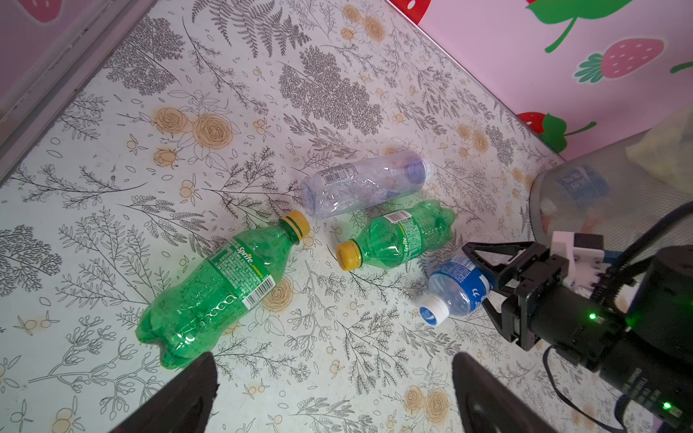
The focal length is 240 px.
Pretend the robot grabs the blue-labelled bottle at 456,286 and brings it to the larger green bottle at 221,288. Does the gripper carry it left or right in the frame?
[a] right
[b] left

[b]

Toward the blue-labelled bottle at 456,286: does the larger green bottle at 221,288 go closer to the camera or farther from the camera?
[a] farther
[b] closer

[a]

